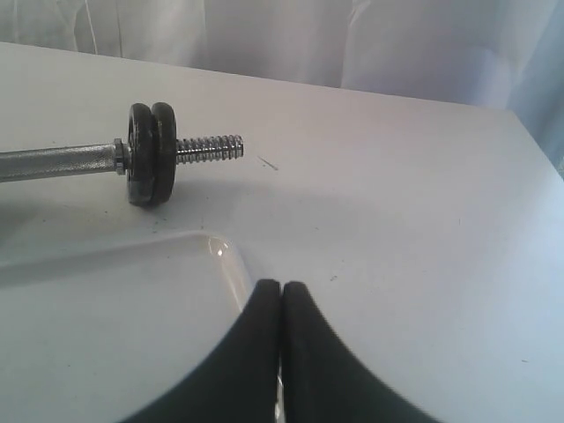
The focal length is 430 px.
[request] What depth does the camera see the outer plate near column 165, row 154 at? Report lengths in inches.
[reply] 13.2 in
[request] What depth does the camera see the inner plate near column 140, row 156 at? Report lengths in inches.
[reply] 13.0 in
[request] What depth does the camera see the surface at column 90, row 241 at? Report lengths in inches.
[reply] 14.2 in
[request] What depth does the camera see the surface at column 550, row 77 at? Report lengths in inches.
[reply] 24.4 in
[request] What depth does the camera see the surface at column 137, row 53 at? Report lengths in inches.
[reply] 28.7 in
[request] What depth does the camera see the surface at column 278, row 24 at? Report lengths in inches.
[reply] 26.1 in
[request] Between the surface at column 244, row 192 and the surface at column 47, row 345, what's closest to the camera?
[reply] The surface at column 47, row 345
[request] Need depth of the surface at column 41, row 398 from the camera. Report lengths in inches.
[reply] 9.9 in
